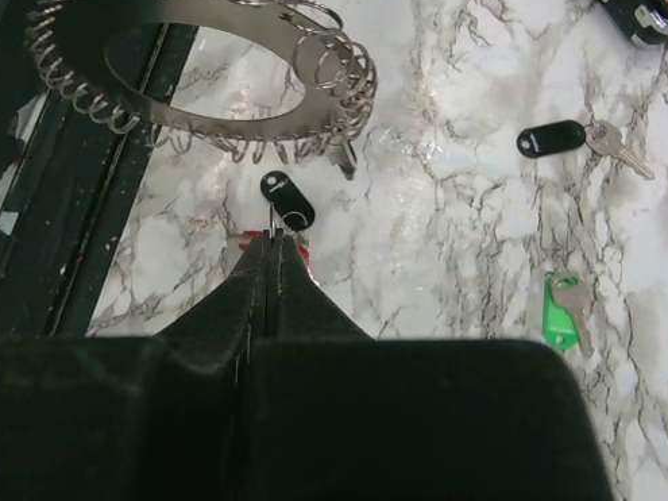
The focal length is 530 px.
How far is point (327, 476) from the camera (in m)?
0.029
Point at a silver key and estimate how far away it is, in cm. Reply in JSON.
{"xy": [603, 137], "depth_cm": 37.5}
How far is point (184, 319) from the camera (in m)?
0.092
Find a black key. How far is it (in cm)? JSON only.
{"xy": [567, 135], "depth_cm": 37.3}
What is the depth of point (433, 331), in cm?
34.6
